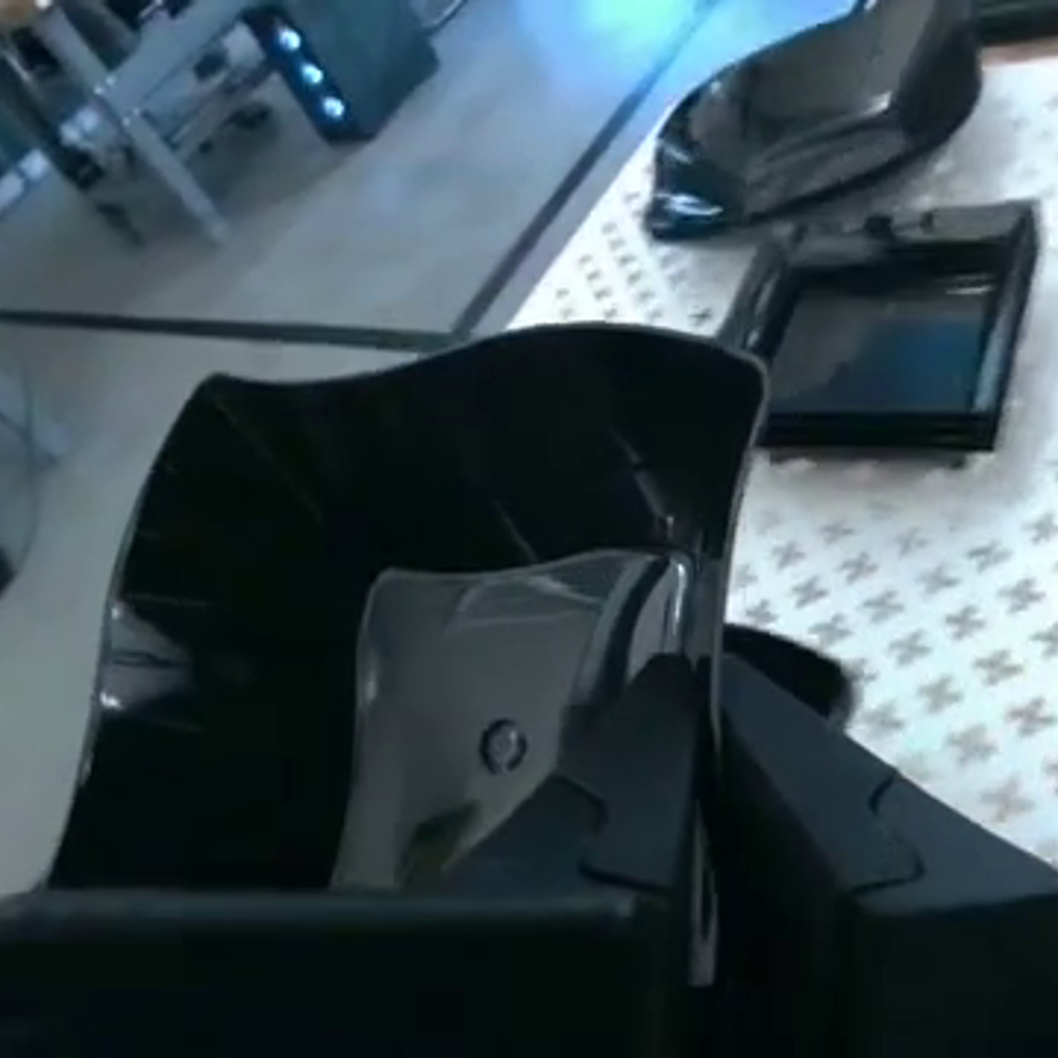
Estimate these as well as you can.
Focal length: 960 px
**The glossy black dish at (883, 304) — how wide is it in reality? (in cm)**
6.4 cm

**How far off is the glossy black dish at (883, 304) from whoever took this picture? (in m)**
0.214 m

